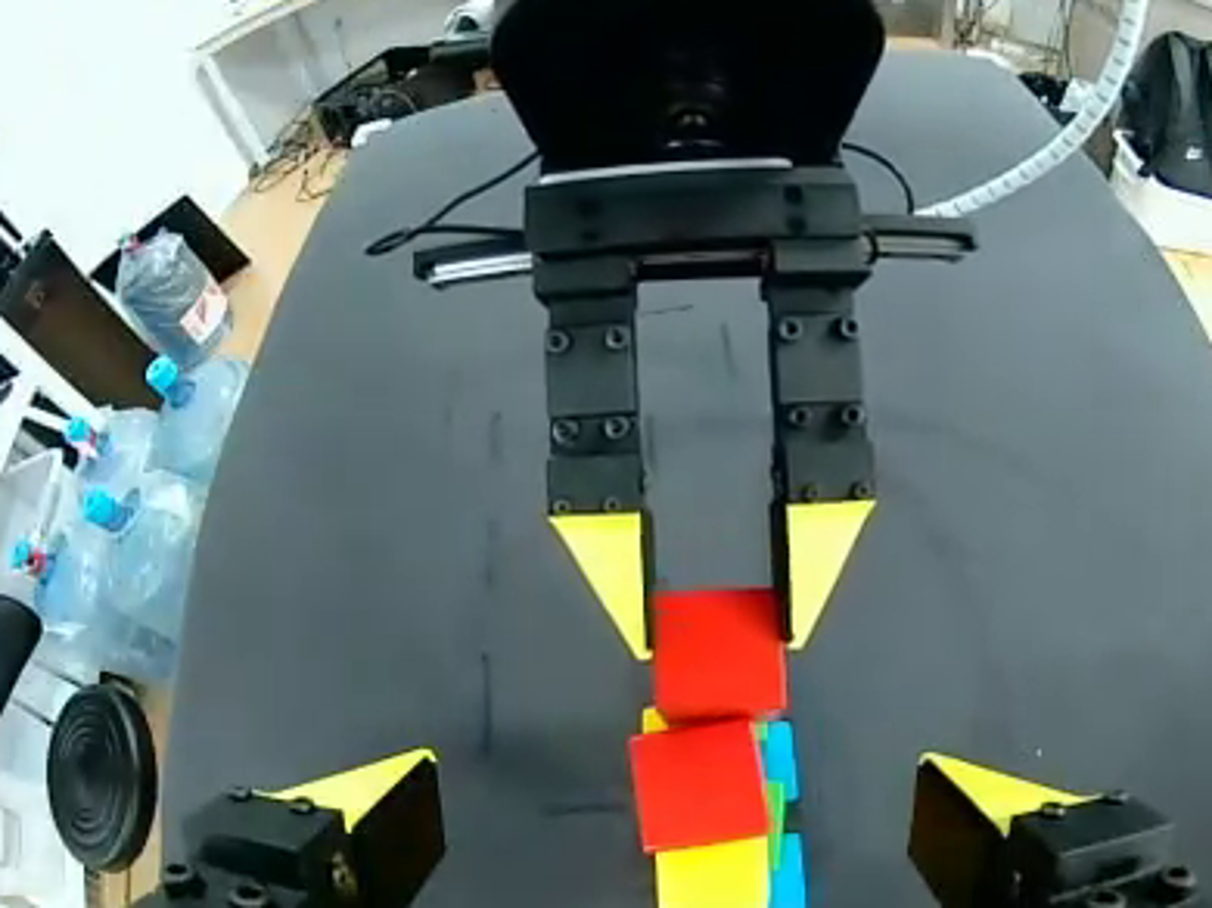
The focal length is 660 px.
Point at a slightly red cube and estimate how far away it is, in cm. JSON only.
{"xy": [716, 642], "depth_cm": 16.3}
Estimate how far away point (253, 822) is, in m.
0.065
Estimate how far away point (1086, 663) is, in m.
0.254
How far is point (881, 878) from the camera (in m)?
0.229
